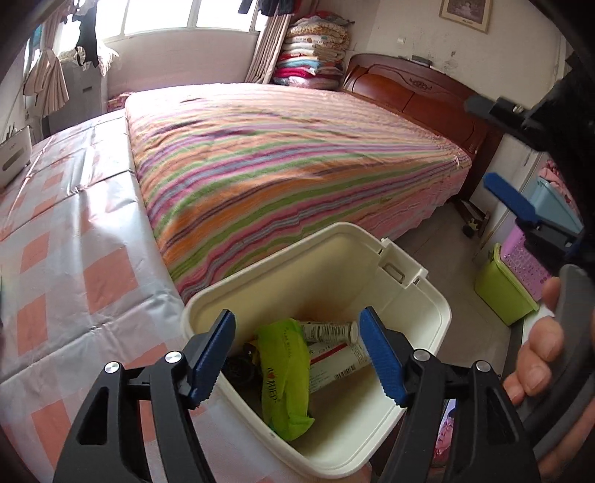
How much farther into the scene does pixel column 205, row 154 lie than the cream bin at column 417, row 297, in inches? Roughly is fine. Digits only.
4
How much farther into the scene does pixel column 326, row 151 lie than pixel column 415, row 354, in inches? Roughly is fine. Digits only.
14
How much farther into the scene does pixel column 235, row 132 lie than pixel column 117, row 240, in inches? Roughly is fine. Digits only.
9
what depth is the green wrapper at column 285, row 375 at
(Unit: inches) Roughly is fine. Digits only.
7
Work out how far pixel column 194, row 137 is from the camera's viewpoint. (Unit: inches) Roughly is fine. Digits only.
14
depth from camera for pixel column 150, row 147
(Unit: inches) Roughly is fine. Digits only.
14
